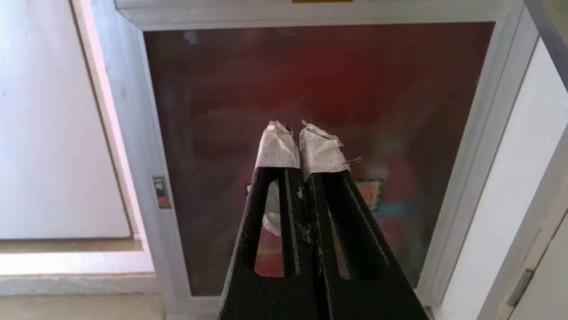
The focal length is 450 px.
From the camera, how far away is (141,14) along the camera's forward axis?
0.678 metres

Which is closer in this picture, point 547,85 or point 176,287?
point 547,85

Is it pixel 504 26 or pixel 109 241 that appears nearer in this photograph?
pixel 504 26

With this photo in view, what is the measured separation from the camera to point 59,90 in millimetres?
994

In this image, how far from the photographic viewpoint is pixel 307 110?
2.633 ft

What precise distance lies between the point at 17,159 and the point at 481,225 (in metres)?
1.113

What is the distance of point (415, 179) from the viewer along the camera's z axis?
91.5cm

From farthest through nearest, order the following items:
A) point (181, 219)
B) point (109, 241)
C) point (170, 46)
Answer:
point (109, 241), point (181, 219), point (170, 46)

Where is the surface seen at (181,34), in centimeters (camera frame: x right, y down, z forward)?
(-16.4, -19.9, 70.2)

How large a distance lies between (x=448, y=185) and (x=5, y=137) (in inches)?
40.72

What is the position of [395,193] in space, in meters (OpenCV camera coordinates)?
(0.229, 0.069, 0.937)

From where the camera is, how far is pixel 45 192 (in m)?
1.179

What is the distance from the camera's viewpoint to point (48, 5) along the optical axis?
878 millimetres

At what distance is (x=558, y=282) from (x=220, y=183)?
62.4 centimetres

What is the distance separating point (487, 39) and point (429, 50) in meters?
0.093

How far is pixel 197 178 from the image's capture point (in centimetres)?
88.1

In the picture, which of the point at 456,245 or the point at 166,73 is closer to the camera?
the point at 166,73

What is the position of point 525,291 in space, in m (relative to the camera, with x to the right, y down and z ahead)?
(0.460, 0.250, 0.875)

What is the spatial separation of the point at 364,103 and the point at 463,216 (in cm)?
37.6

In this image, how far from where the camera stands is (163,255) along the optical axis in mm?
1008

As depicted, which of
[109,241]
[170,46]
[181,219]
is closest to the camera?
[170,46]

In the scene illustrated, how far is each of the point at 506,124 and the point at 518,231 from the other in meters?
0.193

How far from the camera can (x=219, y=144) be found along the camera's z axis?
0.836m
